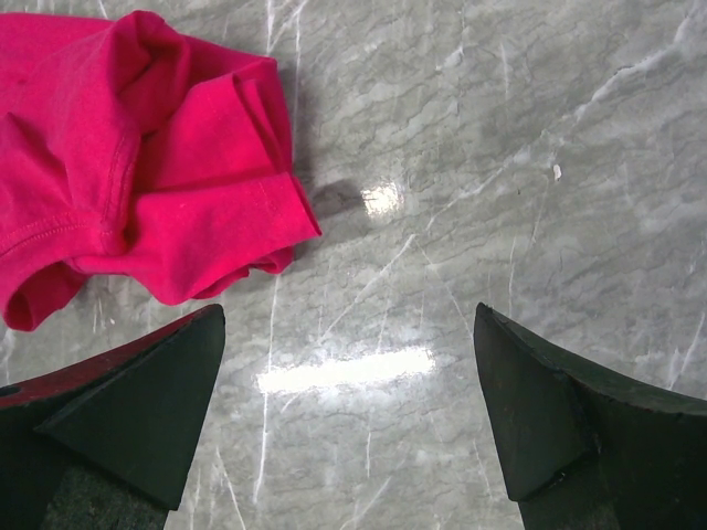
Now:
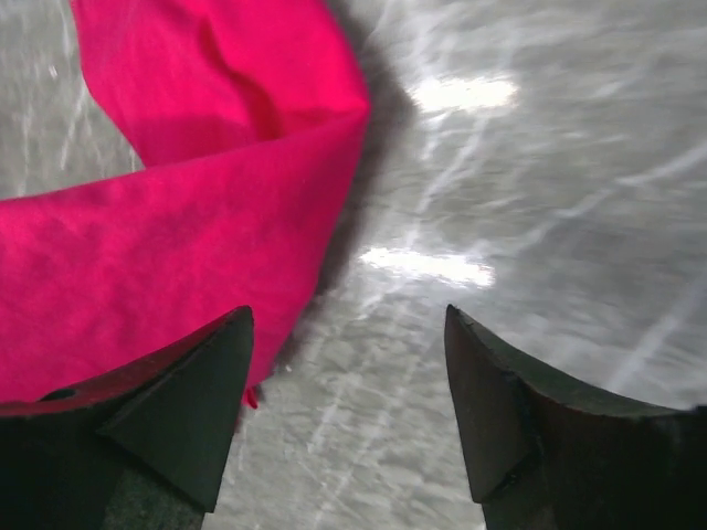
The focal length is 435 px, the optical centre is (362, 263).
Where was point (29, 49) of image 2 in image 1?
out of view
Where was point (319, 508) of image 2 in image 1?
hidden
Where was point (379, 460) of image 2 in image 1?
hidden
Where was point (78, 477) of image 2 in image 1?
on the gripper
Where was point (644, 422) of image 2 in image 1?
on the gripper
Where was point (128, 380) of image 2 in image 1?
on the gripper
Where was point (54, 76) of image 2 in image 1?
out of view
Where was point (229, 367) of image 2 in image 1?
on the gripper
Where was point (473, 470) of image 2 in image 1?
on the gripper
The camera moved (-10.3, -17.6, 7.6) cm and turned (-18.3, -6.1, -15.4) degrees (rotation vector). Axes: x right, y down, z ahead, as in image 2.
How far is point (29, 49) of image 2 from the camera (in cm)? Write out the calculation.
In image 1: out of view, so can't triangulate
Depth ~ 29.6 cm
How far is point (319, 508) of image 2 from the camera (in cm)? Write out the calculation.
In image 1: hidden, so can't triangulate
Depth ~ 29.3 cm
